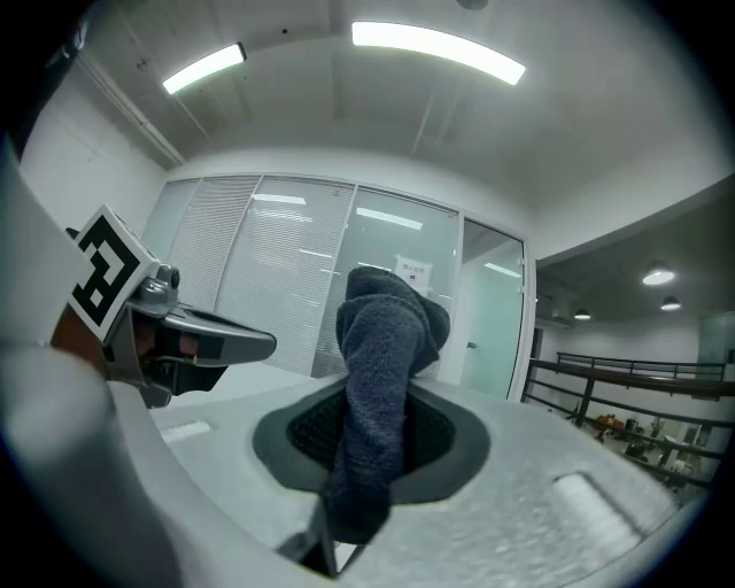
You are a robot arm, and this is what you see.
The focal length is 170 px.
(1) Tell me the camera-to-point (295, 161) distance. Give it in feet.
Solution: around 5.7 ft
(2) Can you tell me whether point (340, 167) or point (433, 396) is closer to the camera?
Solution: point (433, 396)
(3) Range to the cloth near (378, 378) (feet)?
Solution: around 0.3 ft
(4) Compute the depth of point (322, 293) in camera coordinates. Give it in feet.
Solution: around 5.0 ft
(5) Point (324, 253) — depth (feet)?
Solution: around 5.2 ft
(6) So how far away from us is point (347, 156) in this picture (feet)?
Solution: around 5.8 ft
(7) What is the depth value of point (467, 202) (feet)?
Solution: around 5.8 ft
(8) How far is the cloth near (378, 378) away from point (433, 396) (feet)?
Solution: around 0.1 ft
